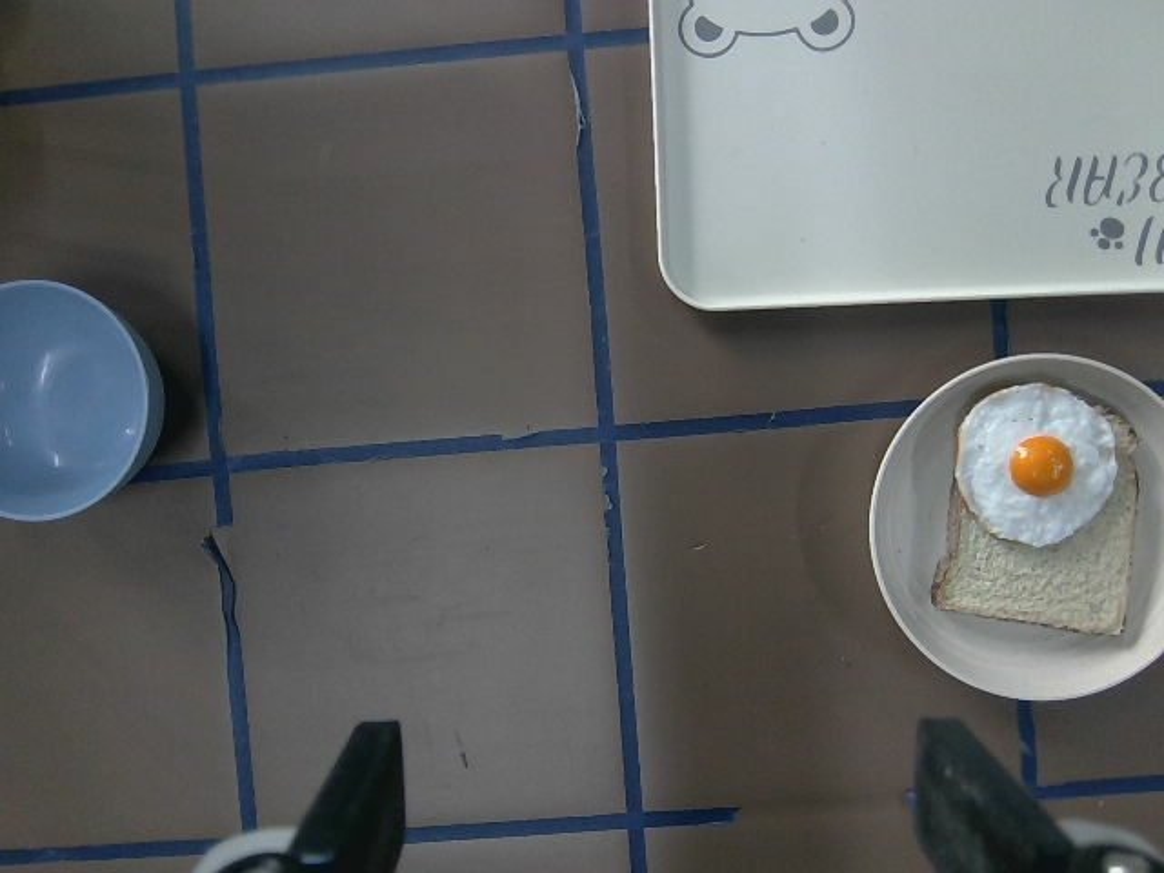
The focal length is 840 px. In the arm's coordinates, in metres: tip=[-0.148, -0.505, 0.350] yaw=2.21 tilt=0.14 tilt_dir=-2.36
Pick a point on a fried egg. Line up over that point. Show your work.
Fried egg: pixel (1037, 446)
Spot straight below the gripper: (625, 549)
Error right in the picture ≈ 0.233 m
Error up in the picture ≈ 0.056 m
Picture right, in the arm's axes = (cos(yaw), sin(yaw)) = (cos(2.21), sin(2.21)) = (-0.597, 0.803)
Picture up, in the arm's axes = (-sin(yaw), cos(yaw)) = (-0.803, -0.597)
Move = error right · picture right + error up · picture up = 0.233 · (-0.597, 0.803) + 0.056 · (-0.803, -0.597) = (-0.184, 0.154) m
New position = tip + move = (-0.148, -0.505) + (-0.184, 0.154) = (-0.332, -0.351) m
Length of the move = √((-0.184)² + 0.154²) = 0.240 m
Lined up to begin with (within 0.02 m)? 0.240 ≥ 0.02, so no
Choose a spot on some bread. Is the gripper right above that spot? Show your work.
Bread: pixel (1073, 582)
Spot straight below the gripper: (625, 549)
Error right in the picture ≈ 0.259 m
Error up in the picture ≈ -0.023 m
Picture right, in the arm's axes = (cos(yaw), sin(yaw)) = (cos(2.21), sin(2.21)) = (-0.597, 0.803)
Picture up, in the arm's axes = (-sin(yaw), cos(yaw)) = (-0.803, -0.597)
Move = error right · picture right + error up · picture up = 0.259 · (-0.597, 0.803) + (-0.023) · (-0.803, -0.597) = (-0.136, 0.222) m
New position = tip + move = (-0.148, -0.505) + (-0.136, 0.222) = (-0.284, -0.283) m
Length of the move = √((-0.136)² + 0.222²) = 0.260 m
Lined up (within 0.02 m)? 0.260 ≥ 0.02, so no
